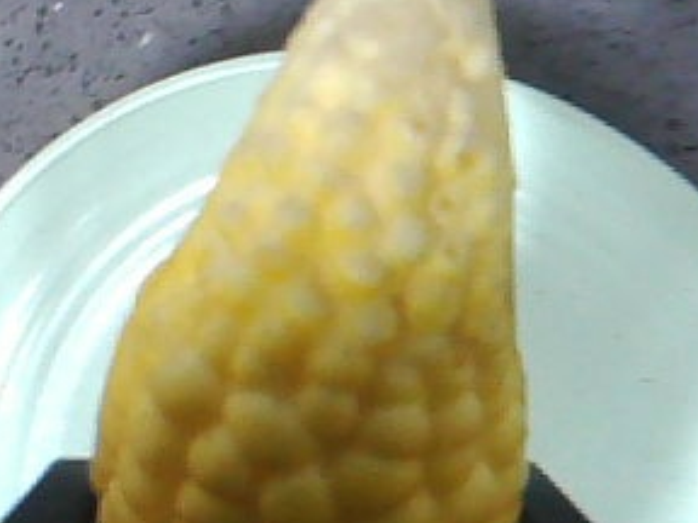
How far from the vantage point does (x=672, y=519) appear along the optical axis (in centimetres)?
22.0

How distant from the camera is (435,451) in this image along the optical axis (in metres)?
0.096

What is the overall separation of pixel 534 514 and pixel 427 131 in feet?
0.120

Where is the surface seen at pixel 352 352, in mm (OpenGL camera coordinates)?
(0, -7, -91)

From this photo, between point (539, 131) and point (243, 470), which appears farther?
point (539, 131)

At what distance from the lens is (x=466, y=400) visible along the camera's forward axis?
0.316 ft

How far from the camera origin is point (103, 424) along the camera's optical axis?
0.343ft

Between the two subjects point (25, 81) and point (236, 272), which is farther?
point (25, 81)

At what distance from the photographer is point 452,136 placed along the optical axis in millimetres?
91

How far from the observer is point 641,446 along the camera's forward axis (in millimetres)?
222

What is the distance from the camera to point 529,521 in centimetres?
10.4

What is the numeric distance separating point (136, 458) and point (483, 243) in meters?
0.033

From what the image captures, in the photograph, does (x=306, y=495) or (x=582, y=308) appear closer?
(x=306, y=495)

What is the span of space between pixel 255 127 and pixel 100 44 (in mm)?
175

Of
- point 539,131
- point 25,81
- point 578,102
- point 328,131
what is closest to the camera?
point 328,131

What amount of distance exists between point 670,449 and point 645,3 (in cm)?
8.3

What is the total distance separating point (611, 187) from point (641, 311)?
0.025 m

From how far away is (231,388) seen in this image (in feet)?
0.303

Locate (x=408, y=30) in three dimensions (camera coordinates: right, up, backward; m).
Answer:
(0.005, 0.018, -0.091)

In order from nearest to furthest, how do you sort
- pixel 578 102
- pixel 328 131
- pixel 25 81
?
pixel 328 131 → pixel 578 102 → pixel 25 81

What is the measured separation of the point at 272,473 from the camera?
93 millimetres

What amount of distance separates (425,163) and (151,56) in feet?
0.591

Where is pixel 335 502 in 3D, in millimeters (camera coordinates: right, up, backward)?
(-1, -19, -94)
